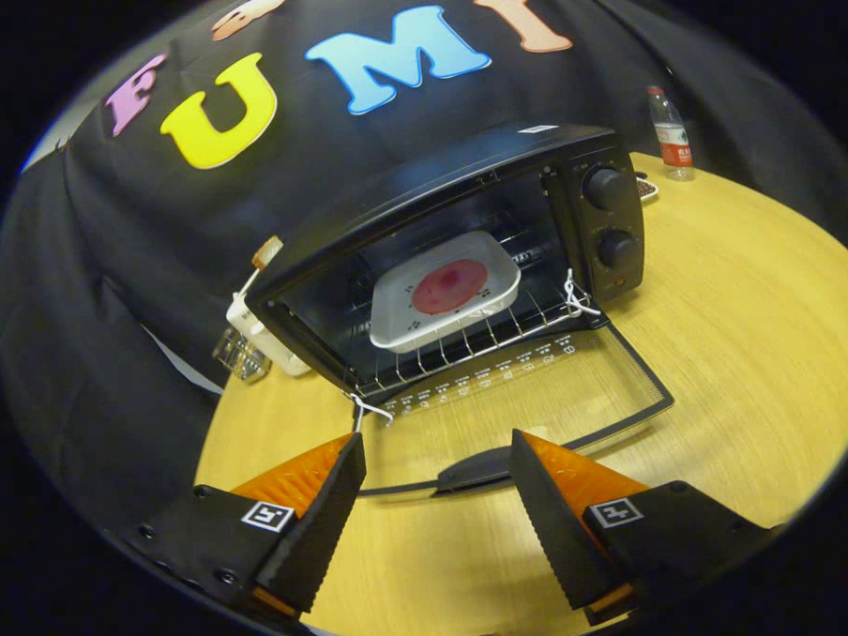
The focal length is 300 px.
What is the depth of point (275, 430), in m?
0.30
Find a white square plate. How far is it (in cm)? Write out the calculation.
Pixel: (396, 313)
Edges: (370, 323), (512, 259)
Size in pixels = √((512 − 370)² + (323 − 259)²) = 156 px
True size ≈ 15.3 cm
Distance = focal length × true size / size in pixels = 300 × 15.3 / 156 = 29.4 cm
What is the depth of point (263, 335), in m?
0.32
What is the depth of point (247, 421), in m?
0.33
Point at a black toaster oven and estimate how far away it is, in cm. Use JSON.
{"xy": [490, 173], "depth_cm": 17.3}
